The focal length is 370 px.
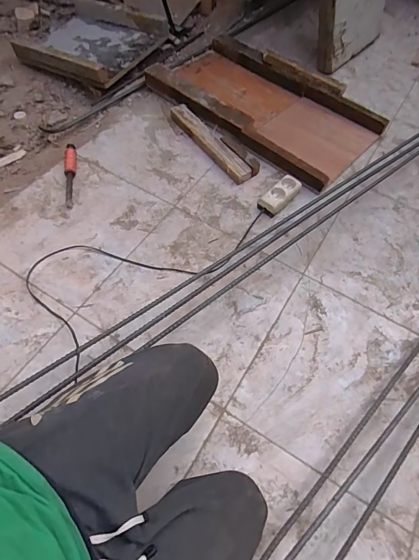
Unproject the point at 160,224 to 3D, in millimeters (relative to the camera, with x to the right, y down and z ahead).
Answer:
(-133, -151, 1011)

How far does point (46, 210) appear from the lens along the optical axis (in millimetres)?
997

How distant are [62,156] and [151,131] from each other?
293 millimetres

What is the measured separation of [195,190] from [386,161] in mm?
561

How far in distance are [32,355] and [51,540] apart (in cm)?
46.7

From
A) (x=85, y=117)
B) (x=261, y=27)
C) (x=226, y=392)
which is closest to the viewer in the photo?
(x=226, y=392)

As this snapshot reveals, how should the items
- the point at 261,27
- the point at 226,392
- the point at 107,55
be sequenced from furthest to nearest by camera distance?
the point at 261,27
the point at 107,55
the point at 226,392

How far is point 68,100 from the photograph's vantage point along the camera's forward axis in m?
1.358

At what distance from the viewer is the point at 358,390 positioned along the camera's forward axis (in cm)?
80.5

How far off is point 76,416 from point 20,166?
965mm

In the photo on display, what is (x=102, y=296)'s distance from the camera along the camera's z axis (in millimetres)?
880

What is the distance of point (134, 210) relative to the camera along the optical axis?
1.029m

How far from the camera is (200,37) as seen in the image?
62.94 inches

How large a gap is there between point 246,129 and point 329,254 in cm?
47.6

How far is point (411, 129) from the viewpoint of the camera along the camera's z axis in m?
1.282

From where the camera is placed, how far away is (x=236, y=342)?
0.840m

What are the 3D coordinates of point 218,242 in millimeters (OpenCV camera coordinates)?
(23, -98, 978)

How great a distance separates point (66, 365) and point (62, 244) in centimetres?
32.9

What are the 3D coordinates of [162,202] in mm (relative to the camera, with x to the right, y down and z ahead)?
(-134, -220, 1050)

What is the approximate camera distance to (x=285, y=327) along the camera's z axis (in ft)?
2.848

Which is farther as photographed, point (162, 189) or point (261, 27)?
point (261, 27)

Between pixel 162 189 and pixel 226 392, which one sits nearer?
pixel 226 392

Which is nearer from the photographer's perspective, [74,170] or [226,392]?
[226,392]
